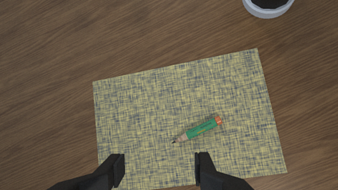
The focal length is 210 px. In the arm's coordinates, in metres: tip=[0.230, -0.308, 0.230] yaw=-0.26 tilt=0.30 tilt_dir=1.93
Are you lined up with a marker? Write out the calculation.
Marker: at (199, 129)
Spot straight below the gripper: (194, 136)
Gap right in the image ≈ 0.011 m
Gap up in the image ≈ 0.011 m
Image right, in the arm's axes = (cos(yaw), sin(yaw)) = (cos(-0.26), sin(-0.26)) = (0.966, -0.257)
Image up, in the arm's axes = (-sin(yaw), cos(yaw)) = (0.257, 0.966)
Move = gap right × image right + gap up × image up = 0.011 × (0.966, -0.257) + 0.011 × (0.257, 0.966) = (0.013, 0.008) m
Goal = tip + move = (0.230, -0.308) + (0.013, 0.008) = (0.243, -0.300) m
Length of the move = √(0.013² + 0.008²) = 0.015 m
Lined up (within 0.02 m)? 0.015 < 0.02, so yes
